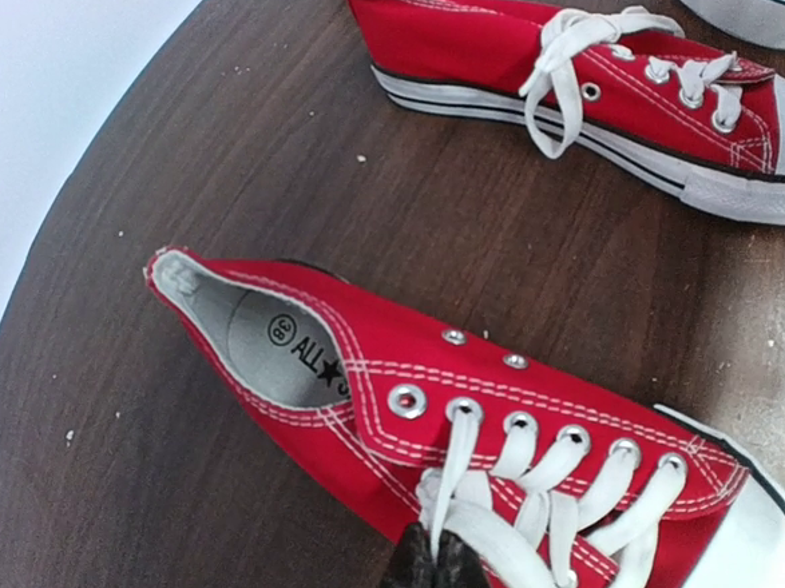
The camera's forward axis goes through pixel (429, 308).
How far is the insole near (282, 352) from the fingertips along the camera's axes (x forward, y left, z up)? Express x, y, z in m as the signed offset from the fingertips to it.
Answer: (0.084, 0.061, 0.035)
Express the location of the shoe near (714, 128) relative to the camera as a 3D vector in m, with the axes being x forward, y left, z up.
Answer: (0.139, -0.108, 0.068)
